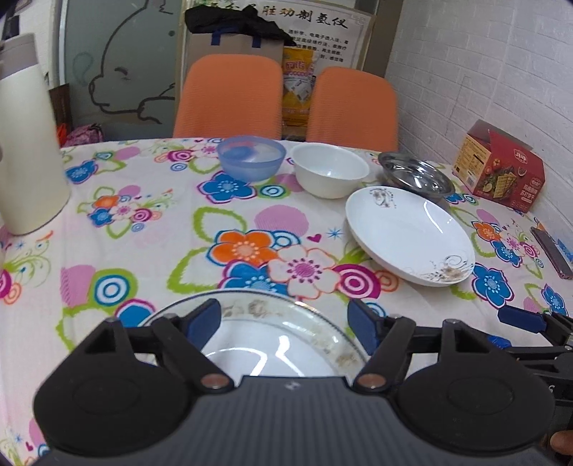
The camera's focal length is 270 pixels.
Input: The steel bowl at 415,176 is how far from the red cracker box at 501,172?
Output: The distance of the red cracker box at 501,172 from the steel bowl at 415,176 is about 10 inches.
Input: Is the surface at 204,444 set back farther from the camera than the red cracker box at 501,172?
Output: Nope
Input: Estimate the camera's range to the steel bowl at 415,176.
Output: Seen from the camera, the steel bowl at 415,176 lies at a depth of 17 inches.
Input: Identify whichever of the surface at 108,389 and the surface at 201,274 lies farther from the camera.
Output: Of the surface at 108,389 and the surface at 201,274, the one farther from the camera is the surface at 201,274.
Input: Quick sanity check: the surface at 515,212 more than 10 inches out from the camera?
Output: Yep
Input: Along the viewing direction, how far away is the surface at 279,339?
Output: The surface at 279,339 appears at a camera distance of 7 inches.
